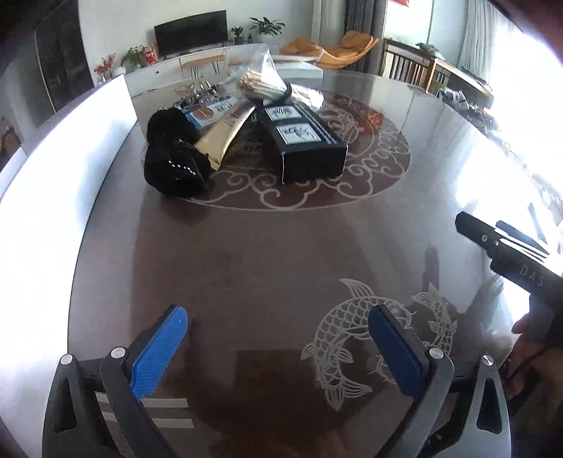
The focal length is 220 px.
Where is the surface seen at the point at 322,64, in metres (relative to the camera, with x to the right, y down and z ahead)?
(0.435, -1.701, 1.480)

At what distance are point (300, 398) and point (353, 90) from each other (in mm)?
547

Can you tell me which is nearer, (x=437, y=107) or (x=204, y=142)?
(x=204, y=142)

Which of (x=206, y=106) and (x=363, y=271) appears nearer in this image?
(x=363, y=271)

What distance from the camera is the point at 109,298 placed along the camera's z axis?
0.14m

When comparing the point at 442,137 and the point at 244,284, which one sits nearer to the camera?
the point at 244,284

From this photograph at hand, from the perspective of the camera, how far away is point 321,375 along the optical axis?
115 mm

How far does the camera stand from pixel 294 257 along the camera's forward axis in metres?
0.16

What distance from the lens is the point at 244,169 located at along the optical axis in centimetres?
20.9

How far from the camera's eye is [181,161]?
0.582 ft

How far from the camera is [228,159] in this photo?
0.719 ft

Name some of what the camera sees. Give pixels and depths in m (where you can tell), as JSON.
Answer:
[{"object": "round glass table", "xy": [282, 254]}, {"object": "blue-white pack", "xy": [211, 111], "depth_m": 0.238}, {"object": "beige flat pack", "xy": [225, 132], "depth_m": 0.212}, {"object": "white panel", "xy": [70, 148]}, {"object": "black box", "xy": [304, 141], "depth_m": 0.181}]

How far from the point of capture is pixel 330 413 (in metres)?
0.10

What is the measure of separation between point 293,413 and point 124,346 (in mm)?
125

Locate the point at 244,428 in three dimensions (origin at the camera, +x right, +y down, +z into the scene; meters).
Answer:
(-0.019, 0.110, 0.097)

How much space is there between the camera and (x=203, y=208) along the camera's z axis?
18.2 centimetres

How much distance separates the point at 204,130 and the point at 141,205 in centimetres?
12.2

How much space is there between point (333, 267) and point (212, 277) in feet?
0.29
